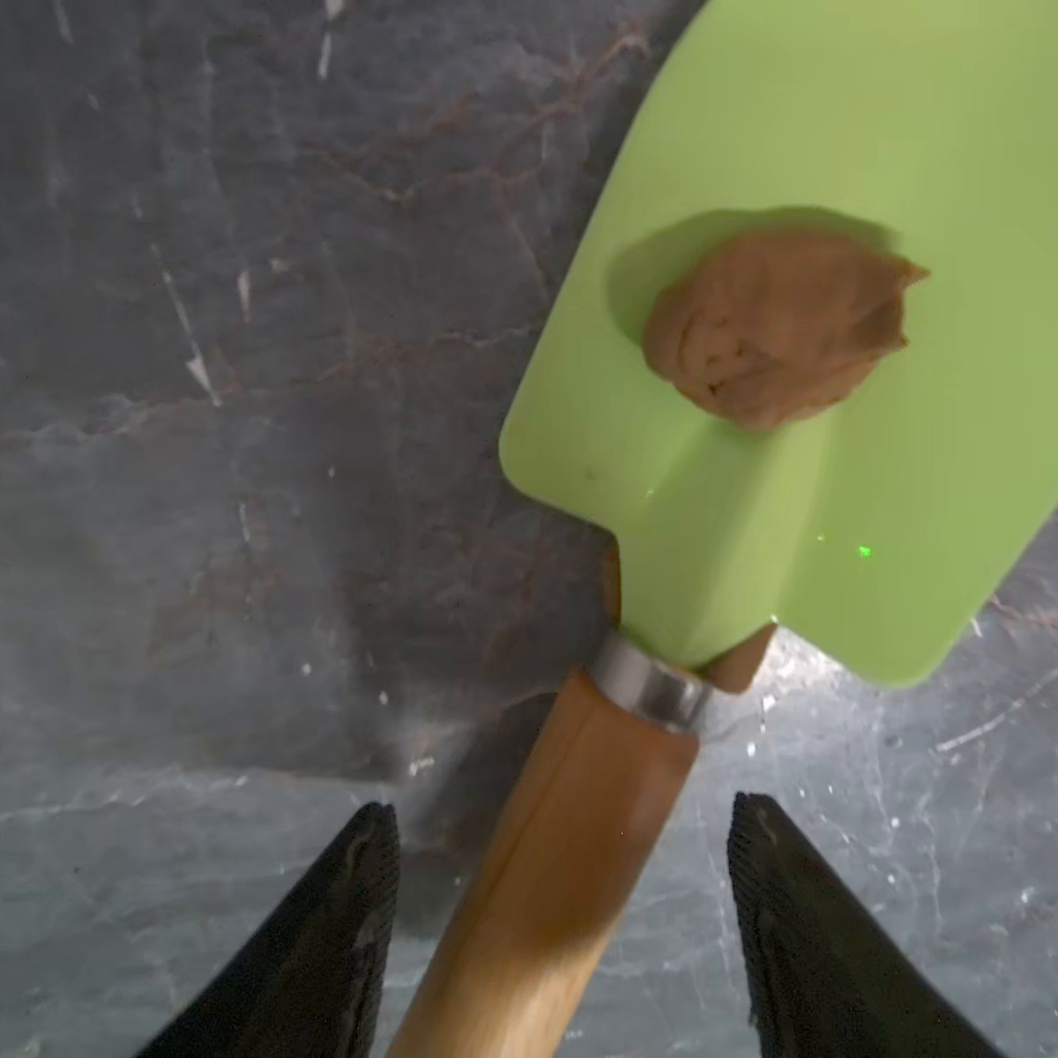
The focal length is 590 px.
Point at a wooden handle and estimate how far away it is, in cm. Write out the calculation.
Pixel: (573, 870)
Edges: (482, 863), (615, 927)
Apparent size = √((615 - 482)² + (927 - 863)²) = 148 px
True size ≈ 2.1 cm
Depth = focal length × true size / apparent size = 590 × 2.1 / 148 = 8.4 cm
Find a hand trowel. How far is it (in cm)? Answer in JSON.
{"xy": [1026, 301], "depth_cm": 8.2}
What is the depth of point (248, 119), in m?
0.073
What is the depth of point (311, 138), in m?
0.074
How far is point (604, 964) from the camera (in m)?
0.124
